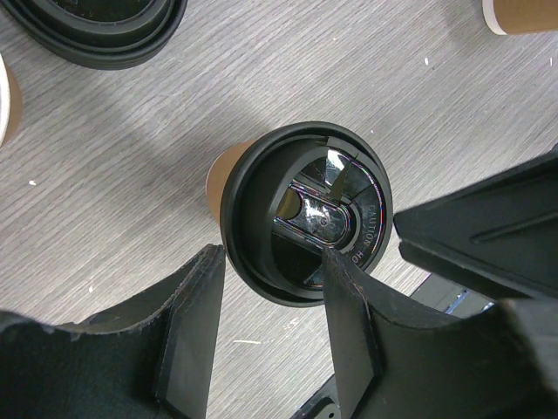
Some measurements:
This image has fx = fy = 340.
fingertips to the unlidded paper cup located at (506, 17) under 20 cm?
no

